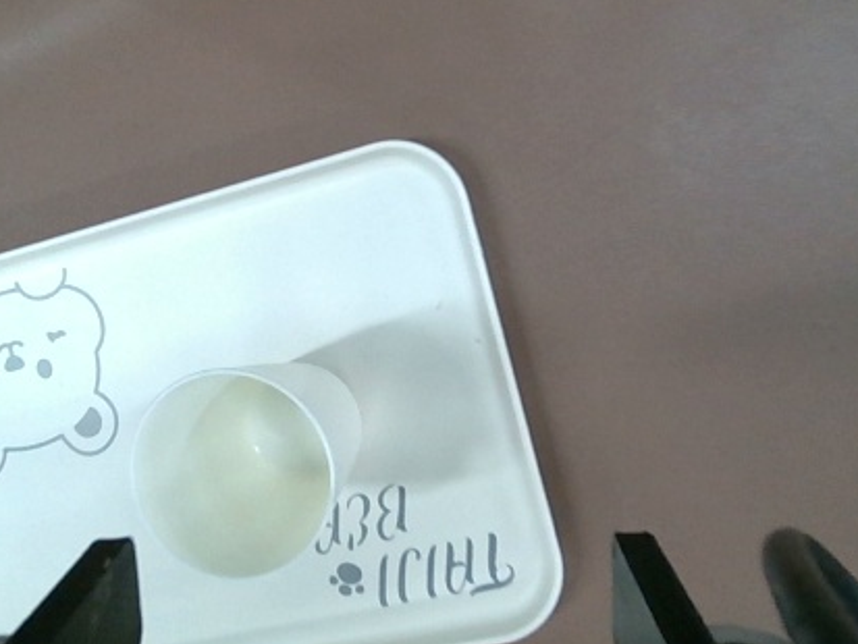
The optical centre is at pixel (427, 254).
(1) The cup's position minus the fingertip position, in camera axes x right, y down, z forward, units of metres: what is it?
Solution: (-0.073, 0.034, 0.206)
